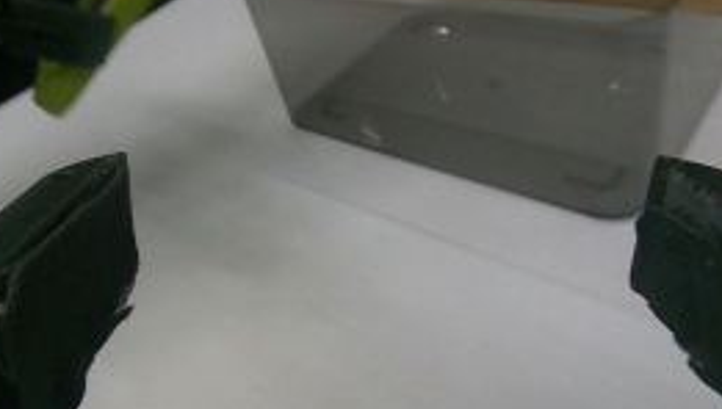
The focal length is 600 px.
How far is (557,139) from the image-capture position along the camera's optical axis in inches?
10.17

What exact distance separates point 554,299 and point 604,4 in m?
0.230

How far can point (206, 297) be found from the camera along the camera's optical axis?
0.295m

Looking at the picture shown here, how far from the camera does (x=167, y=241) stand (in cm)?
33.3

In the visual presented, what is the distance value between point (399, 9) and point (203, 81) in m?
0.255

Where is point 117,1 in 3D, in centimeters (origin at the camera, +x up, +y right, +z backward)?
(8.7, -10.4, -24.5)

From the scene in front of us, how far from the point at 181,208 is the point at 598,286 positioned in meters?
0.227

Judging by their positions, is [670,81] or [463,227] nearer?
[670,81]

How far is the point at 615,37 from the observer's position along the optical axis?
0.211m

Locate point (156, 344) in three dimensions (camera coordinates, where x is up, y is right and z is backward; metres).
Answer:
(-0.065, -0.096, -0.280)

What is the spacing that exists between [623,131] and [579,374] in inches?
3.67

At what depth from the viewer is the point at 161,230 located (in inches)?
13.43

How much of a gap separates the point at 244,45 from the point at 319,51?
207 millimetres

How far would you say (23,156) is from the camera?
0.447 m

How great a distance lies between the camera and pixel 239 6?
571 millimetres

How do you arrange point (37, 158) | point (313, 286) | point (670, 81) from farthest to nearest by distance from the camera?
1. point (37, 158)
2. point (313, 286)
3. point (670, 81)

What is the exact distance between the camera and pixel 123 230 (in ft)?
0.280

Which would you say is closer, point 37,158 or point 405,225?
point 405,225

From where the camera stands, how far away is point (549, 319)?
0.245 m

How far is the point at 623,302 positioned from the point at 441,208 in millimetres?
93

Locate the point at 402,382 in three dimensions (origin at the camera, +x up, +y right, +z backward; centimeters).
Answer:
(-6.8, 1.5, -23.8)

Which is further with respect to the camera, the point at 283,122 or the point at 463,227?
the point at 283,122

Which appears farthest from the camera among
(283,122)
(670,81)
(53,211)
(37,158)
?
(37,158)
